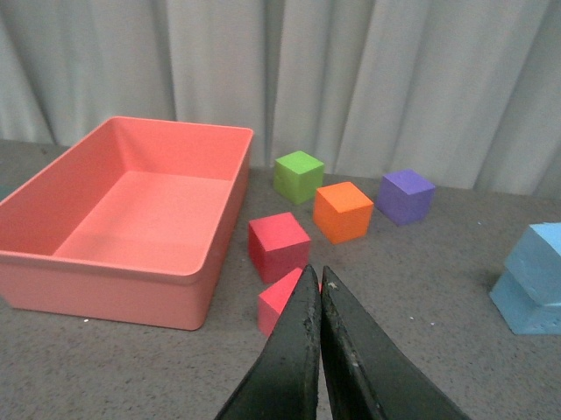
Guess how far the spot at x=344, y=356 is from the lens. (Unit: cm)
It's about 7.0 cm away.
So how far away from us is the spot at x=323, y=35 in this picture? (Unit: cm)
That's 55.3 cm.
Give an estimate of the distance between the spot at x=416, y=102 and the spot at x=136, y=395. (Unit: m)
approx 0.591 m
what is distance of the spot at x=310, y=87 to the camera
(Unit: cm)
It's roughly 59.7 cm from the lens.
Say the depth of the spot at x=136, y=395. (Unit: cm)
About 32.1 cm from the camera.
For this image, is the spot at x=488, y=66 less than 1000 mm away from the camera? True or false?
true
